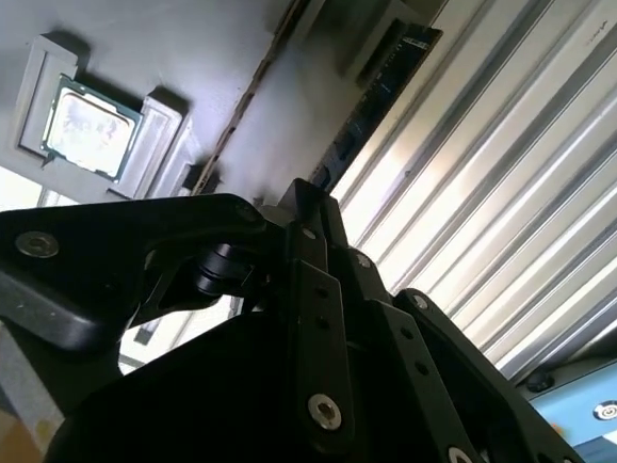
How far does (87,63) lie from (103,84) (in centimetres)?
1.0

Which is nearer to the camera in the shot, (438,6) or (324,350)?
(324,350)

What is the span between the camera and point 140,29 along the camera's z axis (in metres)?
0.171

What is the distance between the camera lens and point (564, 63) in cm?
19.4

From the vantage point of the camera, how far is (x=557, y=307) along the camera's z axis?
269 mm

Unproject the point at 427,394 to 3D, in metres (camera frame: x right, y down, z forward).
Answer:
(0.021, 0.028, 0.074)

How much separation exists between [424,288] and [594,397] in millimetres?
124

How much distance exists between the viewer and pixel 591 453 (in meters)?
0.296

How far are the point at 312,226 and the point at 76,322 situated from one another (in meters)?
0.072

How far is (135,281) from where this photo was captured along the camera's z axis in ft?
0.246

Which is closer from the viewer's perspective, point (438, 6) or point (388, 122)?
point (438, 6)

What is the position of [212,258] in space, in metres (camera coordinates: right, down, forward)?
(-0.024, 0.007, 0.103)

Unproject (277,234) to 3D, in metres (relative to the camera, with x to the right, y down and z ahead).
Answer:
(-0.008, 0.001, 0.114)

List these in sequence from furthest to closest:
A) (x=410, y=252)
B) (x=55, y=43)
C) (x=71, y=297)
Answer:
(x=410, y=252) → (x=55, y=43) → (x=71, y=297)

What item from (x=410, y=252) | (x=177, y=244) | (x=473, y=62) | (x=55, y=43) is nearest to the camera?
(x=177, y=244)

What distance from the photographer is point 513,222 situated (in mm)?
236

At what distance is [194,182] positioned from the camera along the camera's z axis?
0.668 feet

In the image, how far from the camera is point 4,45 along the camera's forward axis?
17.1 centimetres

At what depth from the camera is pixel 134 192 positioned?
0.199 meters

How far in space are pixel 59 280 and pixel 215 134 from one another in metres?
0.139

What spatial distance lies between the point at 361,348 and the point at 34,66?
0.572 ft

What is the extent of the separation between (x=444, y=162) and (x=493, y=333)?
12.8 cm

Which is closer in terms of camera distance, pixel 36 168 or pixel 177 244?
pixel 177 244
